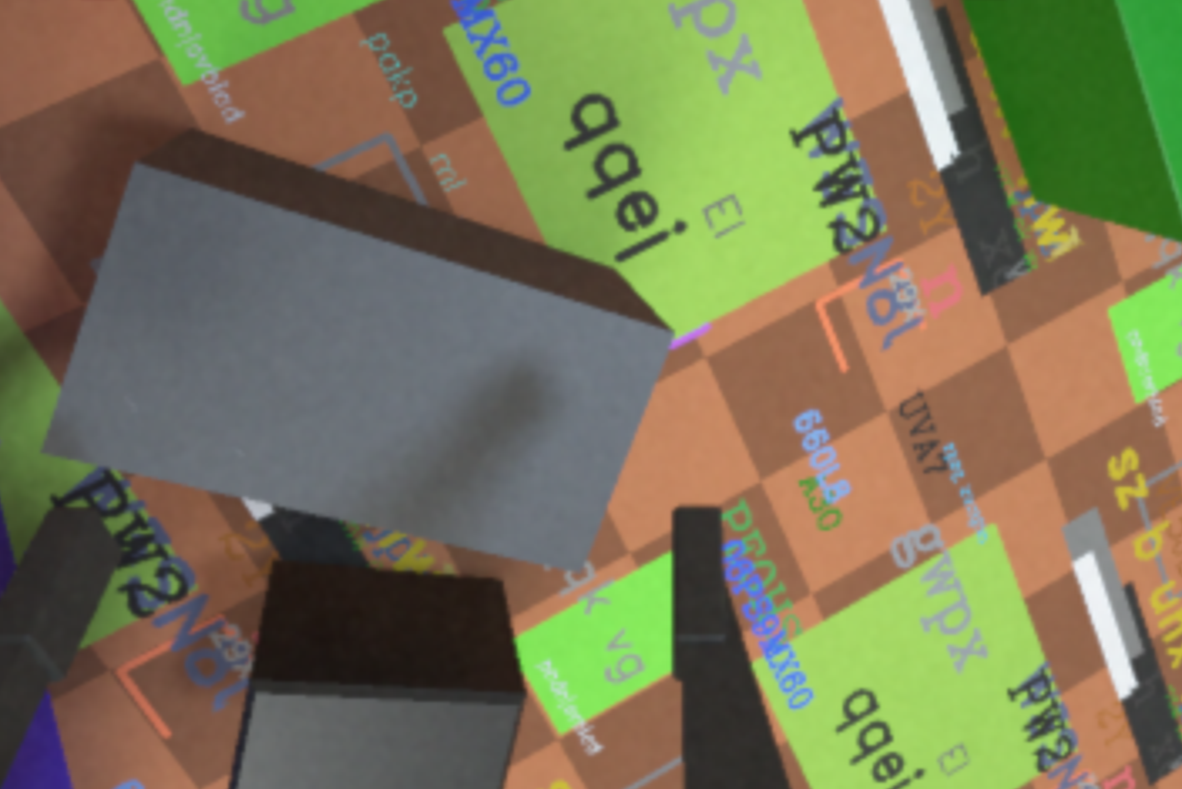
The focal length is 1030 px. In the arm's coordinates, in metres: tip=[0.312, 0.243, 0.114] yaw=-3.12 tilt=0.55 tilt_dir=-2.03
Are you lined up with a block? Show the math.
Block: pixel (357, 357)
Going straight down, the gripper lands at: (389, 422)
Offset right in the picture ≈ -0.004 m
Offset up in the picture ≈ 0.010 m
Picture right, in the arm's axes = (cos(yaw), sin(yaw)) = (cos(-3.12), sin(-3.12)) = (-1.000, -0.022)
Picture up, in the arm's axes = (-sin(yaw), cos(yaw)) = (0.022, -1.000)
Move = offset right × picture right + offset up × picture up = -0.004 × (-1.000, -0.022) + 0.010 × (0.022, -1.000) = (0.004, -0.010) m
Goal = tip + move = (0.312, 0.243) + (0.004, -0.010) = (0.316, 0.233) m
Distance to move = √(0.004² + (-0.010)²) = 0.011 m
Lined up (within 0.02 m)? 0.011 < 0.02, so yes
